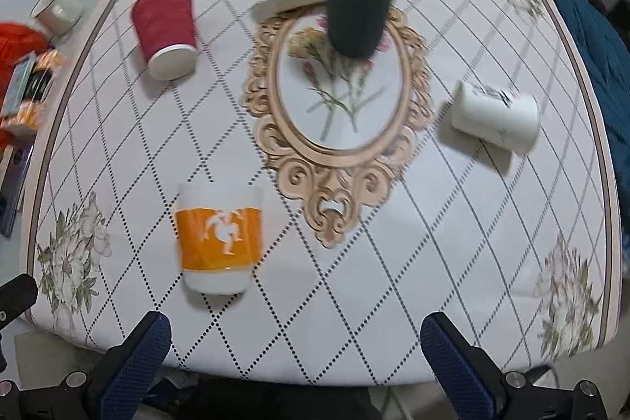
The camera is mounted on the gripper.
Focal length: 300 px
<question>With y pointing up, when moving the mouse from the orange-banded cup near (219, 218) to the red paper cup near (162, 16), is the vertical offset positive or negative?</question>
<answer>Positive.</answer>
<question>Printing this photo line by line beginning at the top, would the red paper cup near (162, 16) start printing earlier than the orange-banded cup near (219, 218)?</question>
<answer>Yes.</answer>
